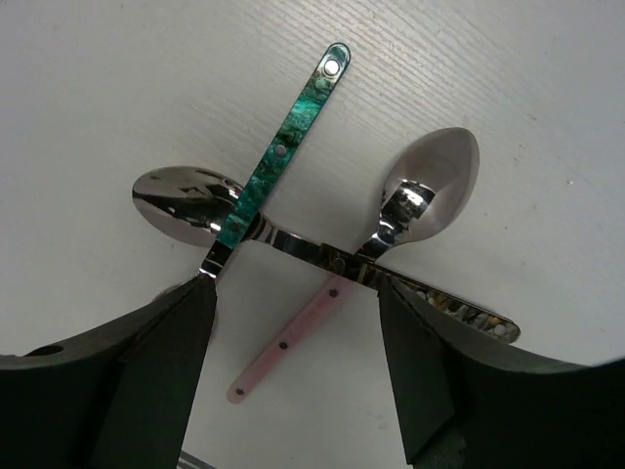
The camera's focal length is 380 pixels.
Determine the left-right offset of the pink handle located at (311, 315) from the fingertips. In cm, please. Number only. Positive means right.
0.5
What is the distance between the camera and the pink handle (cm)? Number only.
21.8
